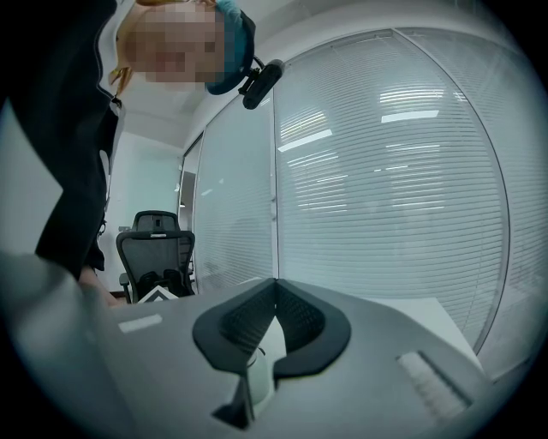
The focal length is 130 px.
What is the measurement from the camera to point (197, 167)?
1.370m

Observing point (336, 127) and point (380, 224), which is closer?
point (380, 224)

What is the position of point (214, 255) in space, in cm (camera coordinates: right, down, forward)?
(-51.4, 32.8, 100.0)

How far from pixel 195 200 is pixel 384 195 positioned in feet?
5.230

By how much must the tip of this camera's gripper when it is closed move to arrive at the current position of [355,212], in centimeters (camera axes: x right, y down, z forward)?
(31.9, -7.1, 35.3)

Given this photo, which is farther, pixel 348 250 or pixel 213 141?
pixel 213 141

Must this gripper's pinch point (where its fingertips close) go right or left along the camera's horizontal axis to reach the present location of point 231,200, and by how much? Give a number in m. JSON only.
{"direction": "left", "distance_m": 0.311}

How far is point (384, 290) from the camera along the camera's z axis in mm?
363

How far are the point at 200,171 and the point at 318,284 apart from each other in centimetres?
152.4

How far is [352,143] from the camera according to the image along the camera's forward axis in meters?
0.470

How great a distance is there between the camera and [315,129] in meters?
0.571

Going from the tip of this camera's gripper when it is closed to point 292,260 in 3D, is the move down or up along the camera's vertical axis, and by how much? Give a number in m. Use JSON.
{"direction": "down", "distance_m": 0.156}

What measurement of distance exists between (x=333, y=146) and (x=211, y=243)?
1104 mm

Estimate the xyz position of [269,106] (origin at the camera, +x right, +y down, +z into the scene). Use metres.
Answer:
(-0.047, -0.773, 0.748)

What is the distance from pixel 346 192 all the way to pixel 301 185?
0.205 meters

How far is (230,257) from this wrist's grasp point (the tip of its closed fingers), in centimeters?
85.3

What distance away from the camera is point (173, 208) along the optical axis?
6.074 feet

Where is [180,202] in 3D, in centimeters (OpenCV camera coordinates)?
(-163.0, -23.8, 190.8)

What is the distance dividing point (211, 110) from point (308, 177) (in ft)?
6.152

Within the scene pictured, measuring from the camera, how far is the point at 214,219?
102.8 centimetres

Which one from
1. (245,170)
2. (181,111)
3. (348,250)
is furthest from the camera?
(181,111)

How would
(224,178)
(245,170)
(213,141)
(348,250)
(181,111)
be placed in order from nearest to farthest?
(348,250)
(245,170)
(224,178)
(213,141)
(181,111)

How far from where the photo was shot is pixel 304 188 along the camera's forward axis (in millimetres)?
591

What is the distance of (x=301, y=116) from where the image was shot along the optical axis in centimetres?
61.7

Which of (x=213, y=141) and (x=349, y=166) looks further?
(x=213, y=141)

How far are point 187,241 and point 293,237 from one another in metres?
0.758

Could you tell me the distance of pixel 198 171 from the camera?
4.422ft
